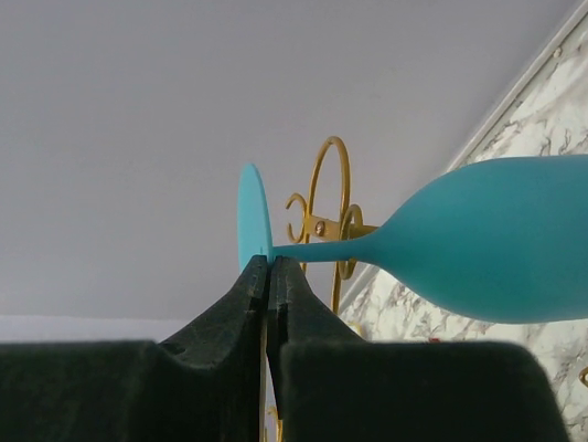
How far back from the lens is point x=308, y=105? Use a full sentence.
The scene depth at point x=308, y=105 is 59.5 cm.

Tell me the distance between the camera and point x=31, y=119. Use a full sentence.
As far as I can tell, point x=31, y=119 is 57.4 cm from the camera.

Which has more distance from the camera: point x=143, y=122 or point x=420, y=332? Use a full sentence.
Of point x=420, y=332 and point x=143, y=122, the more remote from the camera is point x=420, y=332.

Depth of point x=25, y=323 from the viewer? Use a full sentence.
The estimated depth of point x=25, y=323 from the camera is 102.1 cm.

